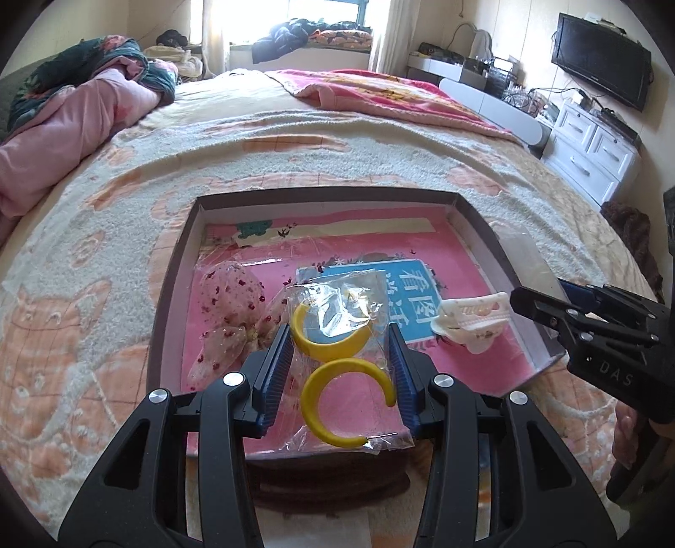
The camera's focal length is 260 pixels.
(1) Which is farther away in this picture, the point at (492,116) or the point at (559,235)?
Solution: point at (492,116)
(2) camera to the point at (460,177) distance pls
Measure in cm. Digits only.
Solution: 39.7
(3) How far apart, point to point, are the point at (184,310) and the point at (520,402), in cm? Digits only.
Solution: 21.1
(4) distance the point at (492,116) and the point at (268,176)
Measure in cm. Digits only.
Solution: 182.8
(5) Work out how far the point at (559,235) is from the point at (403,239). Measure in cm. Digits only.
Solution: 30.0
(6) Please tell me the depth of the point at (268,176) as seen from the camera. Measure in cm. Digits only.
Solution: 33.4
